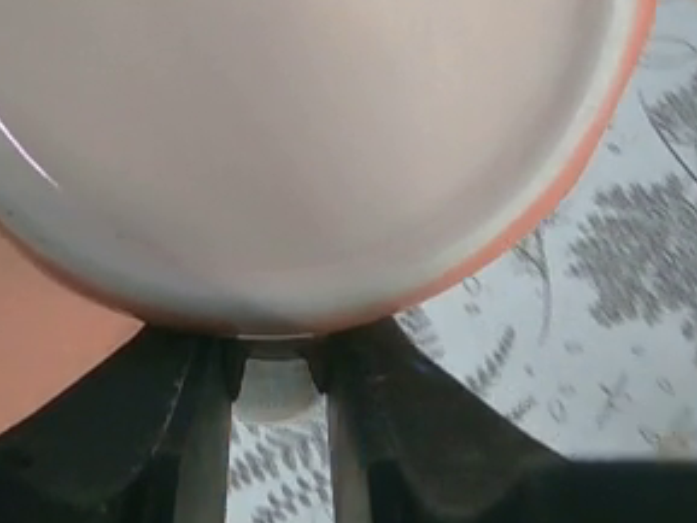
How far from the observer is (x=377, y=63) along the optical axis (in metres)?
0.091

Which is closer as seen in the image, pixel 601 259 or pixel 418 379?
pixel 418 379

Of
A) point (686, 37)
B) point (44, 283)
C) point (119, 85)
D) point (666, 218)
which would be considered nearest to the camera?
point (119, 85)

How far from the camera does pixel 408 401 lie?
0.092 m

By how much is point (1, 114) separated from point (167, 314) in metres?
0.028

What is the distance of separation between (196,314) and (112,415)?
1.9cm

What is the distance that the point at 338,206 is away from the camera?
0.097 metres

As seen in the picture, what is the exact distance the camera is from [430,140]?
9.6 cm

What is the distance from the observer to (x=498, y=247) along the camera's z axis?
10.4 cm

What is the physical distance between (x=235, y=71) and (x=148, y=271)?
0.023m

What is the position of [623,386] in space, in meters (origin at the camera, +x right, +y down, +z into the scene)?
(0.085, 0.038, 0.303)

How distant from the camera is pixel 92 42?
85mm

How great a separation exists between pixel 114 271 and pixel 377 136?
30 millimetres

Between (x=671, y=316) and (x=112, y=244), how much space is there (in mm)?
233

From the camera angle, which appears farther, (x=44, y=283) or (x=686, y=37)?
(x=686, y=37)

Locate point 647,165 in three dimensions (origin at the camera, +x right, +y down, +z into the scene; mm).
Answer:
(82, -27, 263)

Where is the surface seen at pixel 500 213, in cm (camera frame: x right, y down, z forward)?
(1.6, -0.5, 10.1)

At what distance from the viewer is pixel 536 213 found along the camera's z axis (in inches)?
4.06

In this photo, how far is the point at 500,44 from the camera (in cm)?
9.3

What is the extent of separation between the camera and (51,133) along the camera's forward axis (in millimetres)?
88

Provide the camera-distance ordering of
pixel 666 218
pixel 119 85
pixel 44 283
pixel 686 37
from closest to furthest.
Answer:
pixel 119 85 < pixel 44 283 < pixel 686 37 < pixel 666 218

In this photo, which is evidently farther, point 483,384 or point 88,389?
point 483,384

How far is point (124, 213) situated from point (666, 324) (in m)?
0.234
